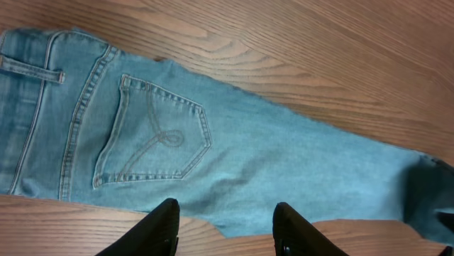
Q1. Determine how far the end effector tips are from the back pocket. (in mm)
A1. The separation between the fingertips and the back pocket measures 236 millimeters.

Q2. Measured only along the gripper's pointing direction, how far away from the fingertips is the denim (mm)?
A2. The gripper's remaining advance to be level with the denim is 188 millimeters.

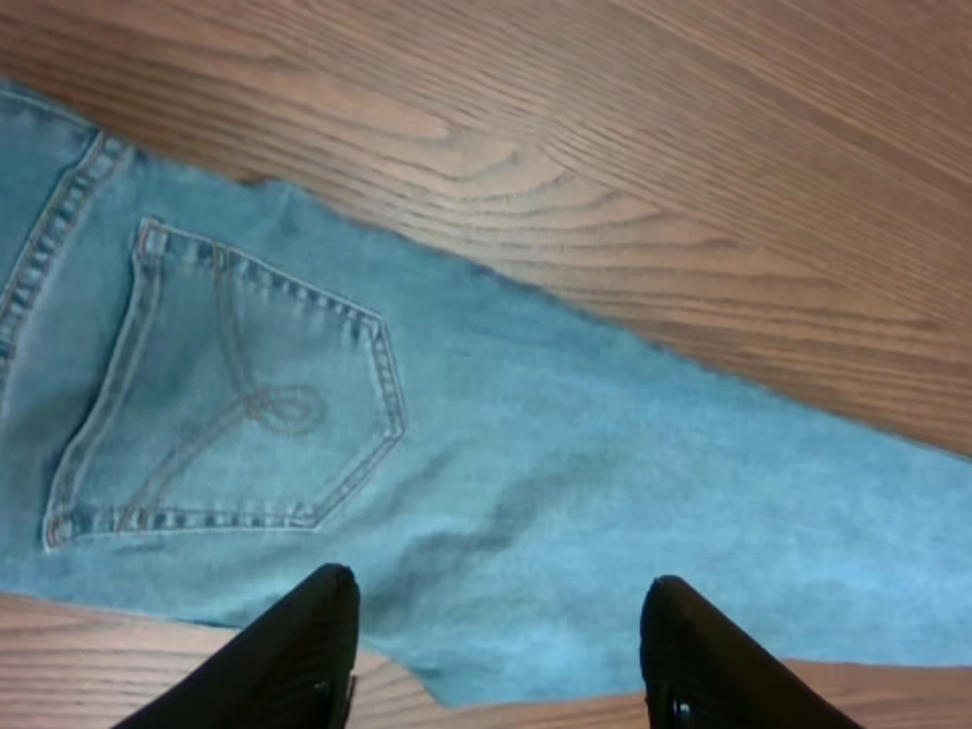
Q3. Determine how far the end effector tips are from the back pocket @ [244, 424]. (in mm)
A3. The separation between the fingertips and the back pocket @ [244, 424] measures 240 millimeters.

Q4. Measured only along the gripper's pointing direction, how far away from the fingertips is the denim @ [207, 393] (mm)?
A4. The gripper's remaining advance to be level with the denim is 188 millimeters.

